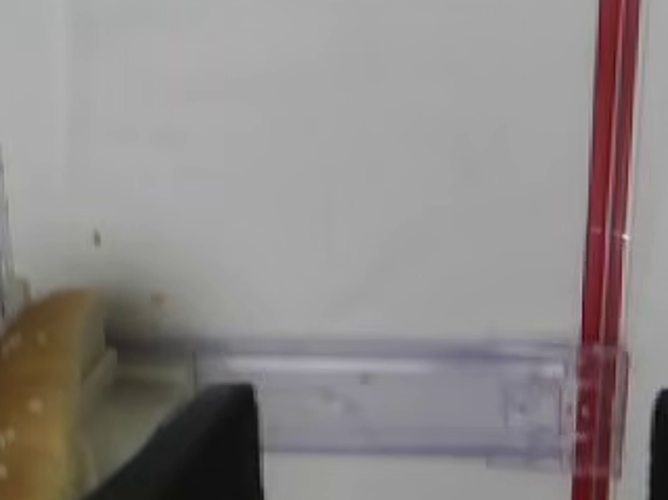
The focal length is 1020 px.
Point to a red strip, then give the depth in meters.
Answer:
(604, 241), 0.261 meters

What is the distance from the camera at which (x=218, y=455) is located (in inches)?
4.12

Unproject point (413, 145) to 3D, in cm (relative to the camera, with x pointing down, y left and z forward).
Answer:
(-2.7, -2.0, 25.9)

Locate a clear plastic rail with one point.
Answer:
(392, 402)

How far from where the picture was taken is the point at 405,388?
0.926 feet

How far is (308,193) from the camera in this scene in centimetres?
26.7

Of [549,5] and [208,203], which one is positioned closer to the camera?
[549,5]

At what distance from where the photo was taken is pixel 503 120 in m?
0.254

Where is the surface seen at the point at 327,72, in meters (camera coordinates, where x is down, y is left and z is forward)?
(-0.045, 0.002, 0.256)

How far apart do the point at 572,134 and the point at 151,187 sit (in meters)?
0.109

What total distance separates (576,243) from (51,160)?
0.137 meters

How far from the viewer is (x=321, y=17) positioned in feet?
0.824

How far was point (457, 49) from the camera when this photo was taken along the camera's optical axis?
249mm

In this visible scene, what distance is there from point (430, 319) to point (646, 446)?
71mm

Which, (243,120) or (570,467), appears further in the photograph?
(570,467)

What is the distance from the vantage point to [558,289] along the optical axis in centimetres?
26.7

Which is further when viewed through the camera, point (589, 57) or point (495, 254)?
point (495, 254)

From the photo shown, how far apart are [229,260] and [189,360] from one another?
31 mm

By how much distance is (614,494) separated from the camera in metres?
0.286
